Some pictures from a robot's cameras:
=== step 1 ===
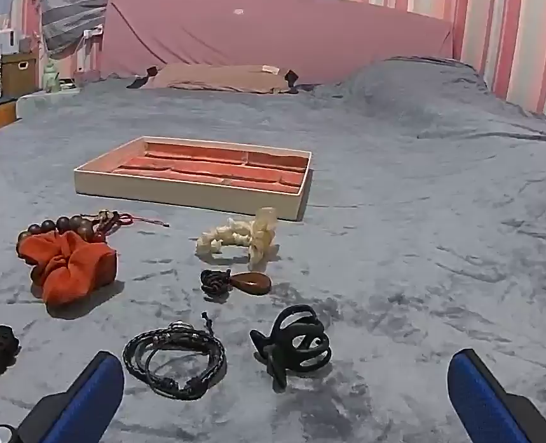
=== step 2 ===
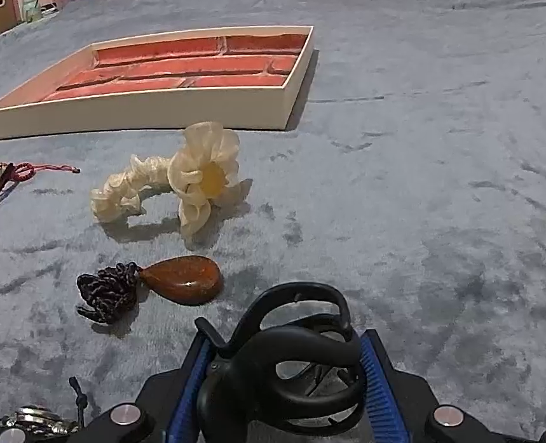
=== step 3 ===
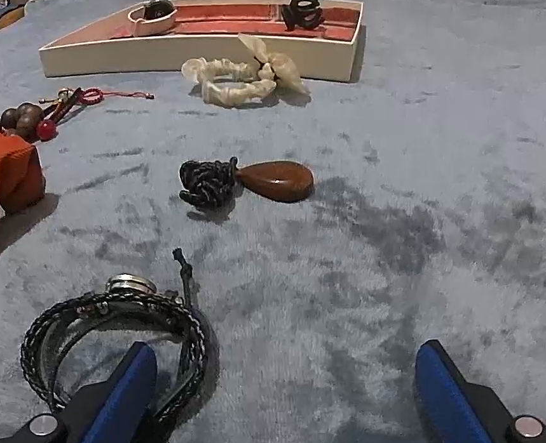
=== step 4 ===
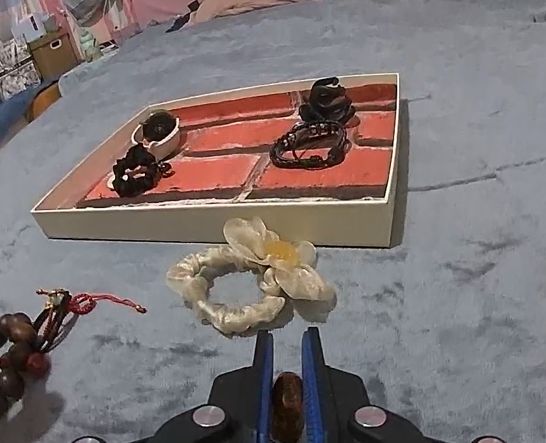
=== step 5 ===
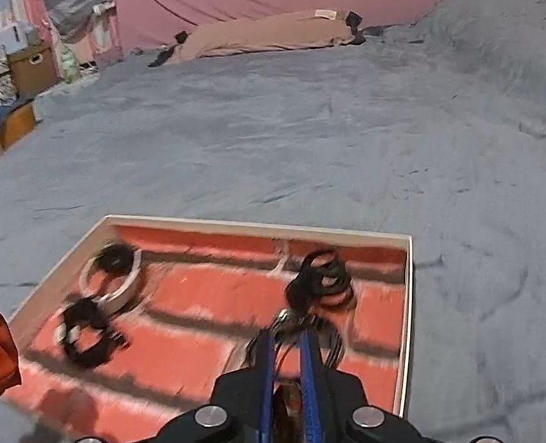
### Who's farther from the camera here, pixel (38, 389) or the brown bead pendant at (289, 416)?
pixel (38, 389)

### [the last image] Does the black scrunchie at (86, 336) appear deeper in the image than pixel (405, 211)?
no

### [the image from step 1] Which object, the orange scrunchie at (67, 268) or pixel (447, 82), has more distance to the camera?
pixel (447, 82)

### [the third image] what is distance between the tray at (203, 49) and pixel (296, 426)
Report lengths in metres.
around 0.31 m

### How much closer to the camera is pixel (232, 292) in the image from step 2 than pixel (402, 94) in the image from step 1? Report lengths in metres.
1.17 m

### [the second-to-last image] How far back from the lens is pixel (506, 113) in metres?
around 0.34 m

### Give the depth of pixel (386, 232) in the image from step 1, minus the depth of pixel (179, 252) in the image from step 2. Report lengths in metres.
0.29 m

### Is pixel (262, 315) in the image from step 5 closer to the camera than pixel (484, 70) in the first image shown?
yes

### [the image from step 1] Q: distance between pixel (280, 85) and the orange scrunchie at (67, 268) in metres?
around 1.71 m

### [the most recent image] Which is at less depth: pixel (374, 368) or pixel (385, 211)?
pixel (374, 368)

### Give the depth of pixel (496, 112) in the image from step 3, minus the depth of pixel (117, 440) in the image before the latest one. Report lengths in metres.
0.11 m

